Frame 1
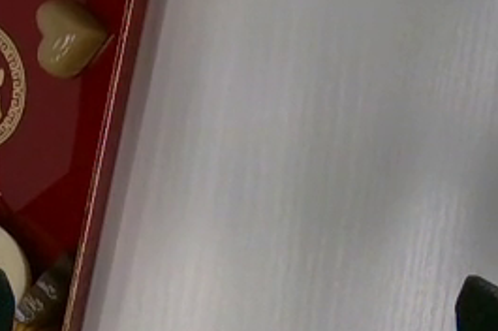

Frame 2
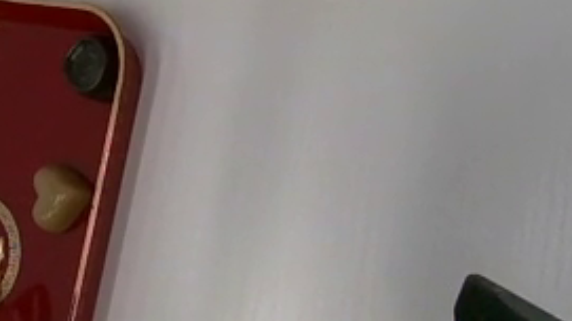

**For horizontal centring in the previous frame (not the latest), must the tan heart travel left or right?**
Right

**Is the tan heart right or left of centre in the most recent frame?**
Left

